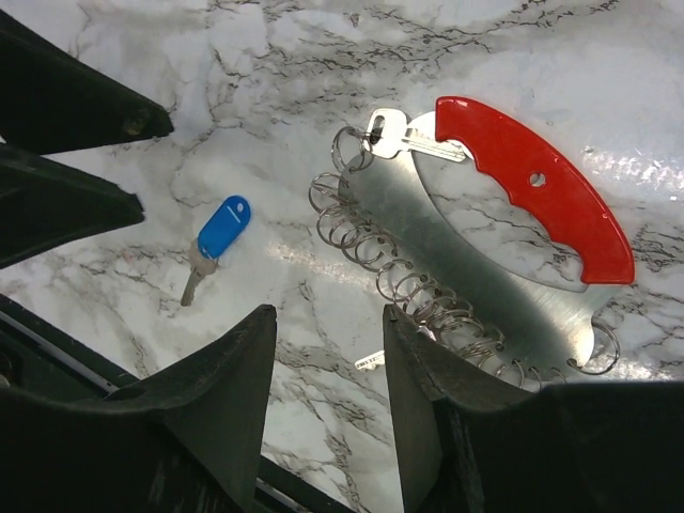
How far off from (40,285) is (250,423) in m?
0.352

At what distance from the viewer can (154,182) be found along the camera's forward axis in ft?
0.958

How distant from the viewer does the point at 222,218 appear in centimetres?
26.7

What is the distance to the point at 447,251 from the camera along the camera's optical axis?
213 mm

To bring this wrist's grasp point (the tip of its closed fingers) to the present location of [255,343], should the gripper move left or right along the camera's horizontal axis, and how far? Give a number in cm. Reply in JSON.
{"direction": "left", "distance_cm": 1.8}

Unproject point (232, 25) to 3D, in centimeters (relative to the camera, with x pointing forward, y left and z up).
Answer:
(25.0, 6.8, 14.0)

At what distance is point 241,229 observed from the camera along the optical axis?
263mm

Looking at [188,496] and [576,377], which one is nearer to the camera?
[188,496]

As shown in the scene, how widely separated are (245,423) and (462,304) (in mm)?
139

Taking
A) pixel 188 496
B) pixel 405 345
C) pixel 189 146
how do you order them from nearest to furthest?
pixel 188 496 < pixel 405 345 < pixel 189 146

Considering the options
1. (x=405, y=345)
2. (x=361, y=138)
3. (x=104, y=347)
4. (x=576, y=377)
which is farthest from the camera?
(x=104, y=347)

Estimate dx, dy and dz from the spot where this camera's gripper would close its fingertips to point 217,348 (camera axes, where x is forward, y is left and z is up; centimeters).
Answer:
(-4.7, 2.5, -0.2)

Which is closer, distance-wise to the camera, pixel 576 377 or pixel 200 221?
pixel 576 377

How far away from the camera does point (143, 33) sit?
279 millimetres

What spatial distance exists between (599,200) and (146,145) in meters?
0.276

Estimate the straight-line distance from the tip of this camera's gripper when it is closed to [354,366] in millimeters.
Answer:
106

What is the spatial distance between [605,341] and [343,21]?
206 millimetres

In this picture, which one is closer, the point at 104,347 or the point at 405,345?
the point at 405,345

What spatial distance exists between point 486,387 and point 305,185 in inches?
7.36

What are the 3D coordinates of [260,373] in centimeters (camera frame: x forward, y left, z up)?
(12.1, 2.4, -3.3)

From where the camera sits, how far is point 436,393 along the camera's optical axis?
72 millimetres

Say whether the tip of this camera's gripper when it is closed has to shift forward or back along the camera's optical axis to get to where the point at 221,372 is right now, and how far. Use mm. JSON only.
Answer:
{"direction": "back", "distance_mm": 62}

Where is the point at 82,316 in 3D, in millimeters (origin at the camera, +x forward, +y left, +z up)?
(345, 218, -48)

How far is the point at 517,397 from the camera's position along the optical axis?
69 millimetres

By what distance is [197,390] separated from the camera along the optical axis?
0.076 metres

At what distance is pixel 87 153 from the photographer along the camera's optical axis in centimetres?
31.7

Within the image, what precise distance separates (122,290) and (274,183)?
0.161m
